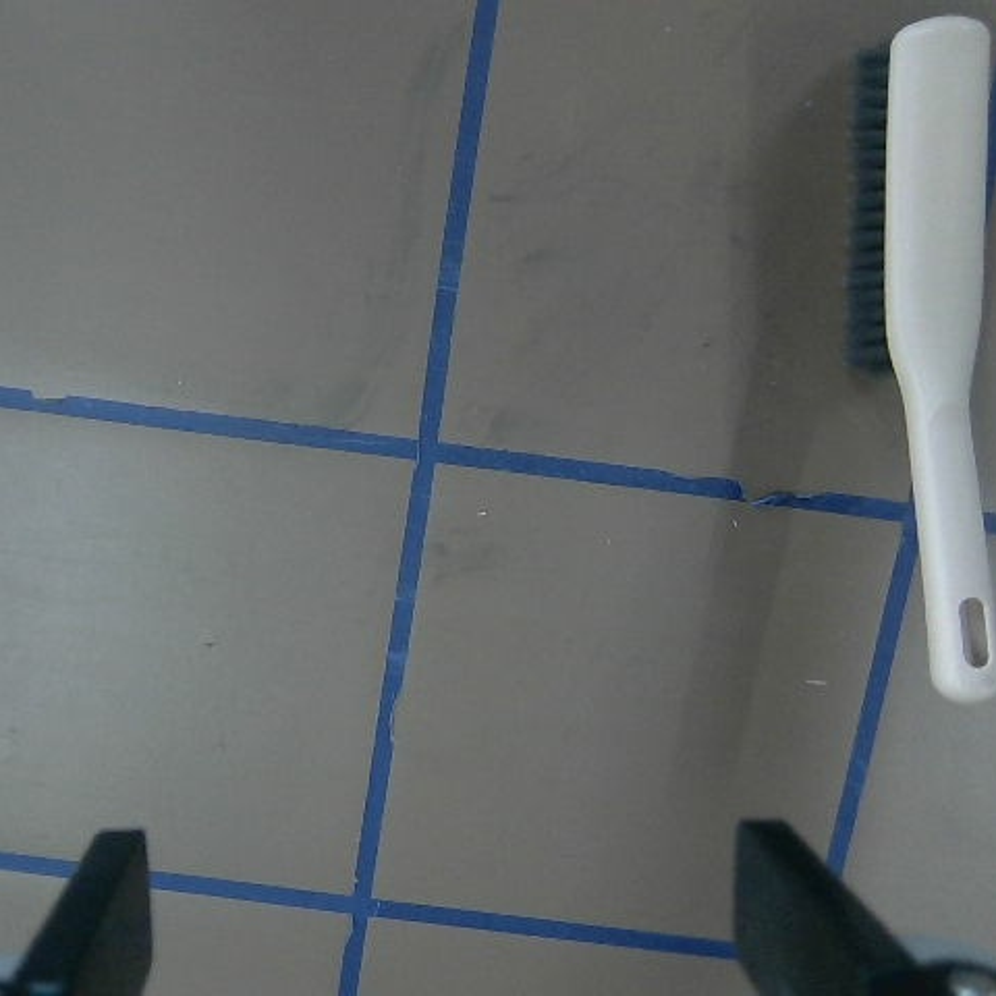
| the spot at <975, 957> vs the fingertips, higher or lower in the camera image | Lower |
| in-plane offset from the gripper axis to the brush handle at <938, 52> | Right by 0.215 meters and up by 0.214 meters |
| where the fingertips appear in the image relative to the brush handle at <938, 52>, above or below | Below |
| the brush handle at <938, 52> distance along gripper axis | 0.238 meters |
